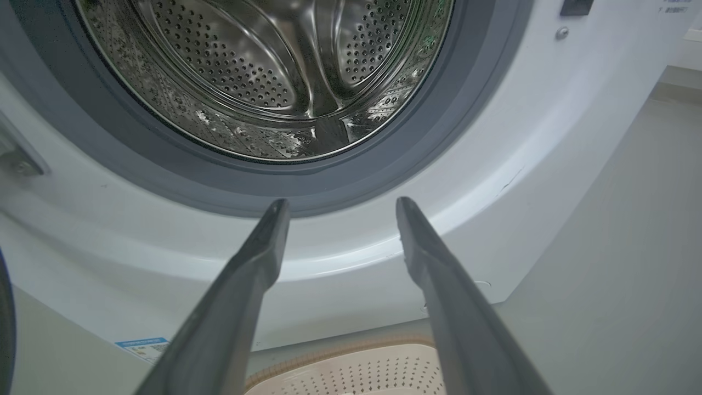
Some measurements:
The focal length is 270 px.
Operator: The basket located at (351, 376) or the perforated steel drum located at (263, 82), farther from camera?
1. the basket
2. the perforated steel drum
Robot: 2.
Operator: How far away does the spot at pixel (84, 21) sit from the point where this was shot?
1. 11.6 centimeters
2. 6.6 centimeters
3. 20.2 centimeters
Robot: 3.
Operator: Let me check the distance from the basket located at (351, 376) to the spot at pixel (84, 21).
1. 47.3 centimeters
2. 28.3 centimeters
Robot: 1.
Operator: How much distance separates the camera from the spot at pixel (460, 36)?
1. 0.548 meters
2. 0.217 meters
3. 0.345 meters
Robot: 2.
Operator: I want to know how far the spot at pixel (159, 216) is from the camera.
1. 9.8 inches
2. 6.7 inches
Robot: 1.
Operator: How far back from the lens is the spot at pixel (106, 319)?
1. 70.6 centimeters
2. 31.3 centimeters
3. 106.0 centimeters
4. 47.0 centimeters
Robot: 2.
